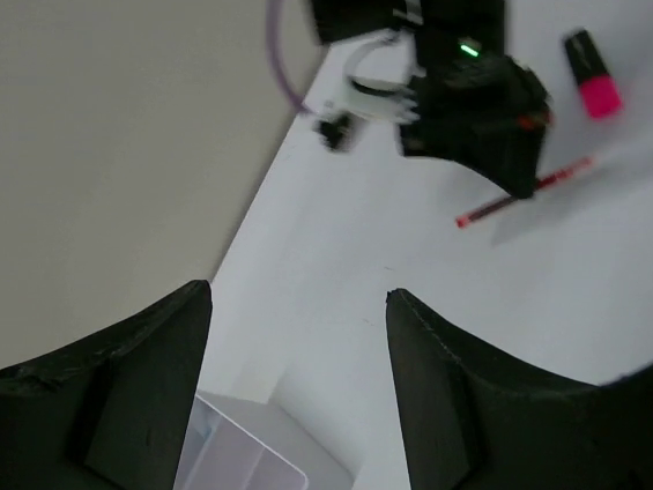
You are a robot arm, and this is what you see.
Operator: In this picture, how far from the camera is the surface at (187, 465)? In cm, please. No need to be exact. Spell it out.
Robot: Forty-eight centimetres
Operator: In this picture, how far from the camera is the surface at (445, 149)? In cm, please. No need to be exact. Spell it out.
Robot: Thirty-three centimetres
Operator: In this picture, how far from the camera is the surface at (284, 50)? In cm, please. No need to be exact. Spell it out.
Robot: Seventy-one centimetres
